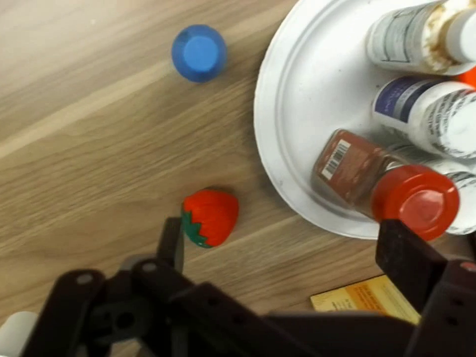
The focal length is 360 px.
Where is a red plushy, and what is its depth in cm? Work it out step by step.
Position in the image: (212, 216)
Endpoints: (209, 189), (209, 248)
Size in pixels = 248 − 189 = 59 px
Physical size ≈ 4.6 cm
Distance = focal length × physical size ÷ size in pixels = 360 × 4.6 ÷ 59 = 28.1 cm
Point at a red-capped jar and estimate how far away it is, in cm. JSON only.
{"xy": [415, 201], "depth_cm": 18.9}
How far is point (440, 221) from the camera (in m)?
0.192
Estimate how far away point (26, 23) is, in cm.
26.0
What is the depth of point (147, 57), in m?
0.271
